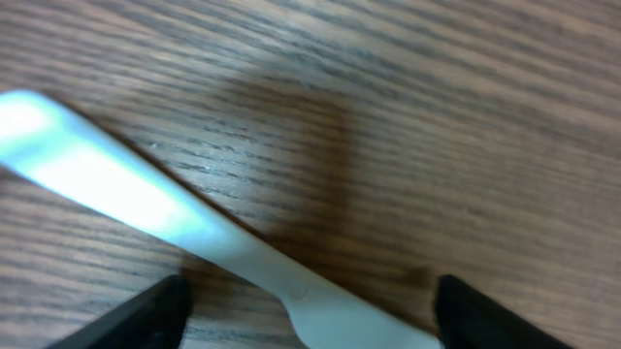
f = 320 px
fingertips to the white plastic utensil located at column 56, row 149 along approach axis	1cm
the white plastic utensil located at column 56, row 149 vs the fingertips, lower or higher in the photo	higher
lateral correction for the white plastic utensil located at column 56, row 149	left
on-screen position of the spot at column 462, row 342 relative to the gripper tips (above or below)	below
